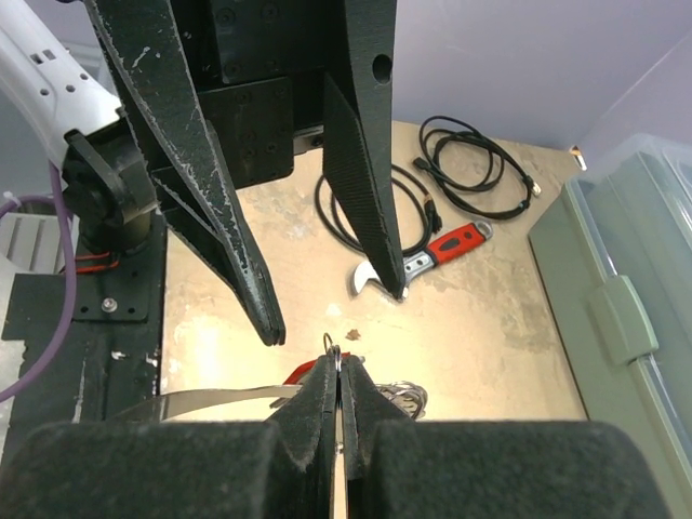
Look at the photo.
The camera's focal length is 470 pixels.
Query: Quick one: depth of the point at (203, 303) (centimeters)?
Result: approx. 48.9 cm
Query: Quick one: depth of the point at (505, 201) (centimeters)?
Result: approx. 74.4 cm
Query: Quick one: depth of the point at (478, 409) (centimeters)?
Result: approx. 52.9 cm
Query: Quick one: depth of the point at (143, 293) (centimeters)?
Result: approx. 46.3 cm
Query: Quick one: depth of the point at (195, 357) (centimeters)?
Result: approx. 45.6 cm
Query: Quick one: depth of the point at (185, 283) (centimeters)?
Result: approx. 49.4 cm
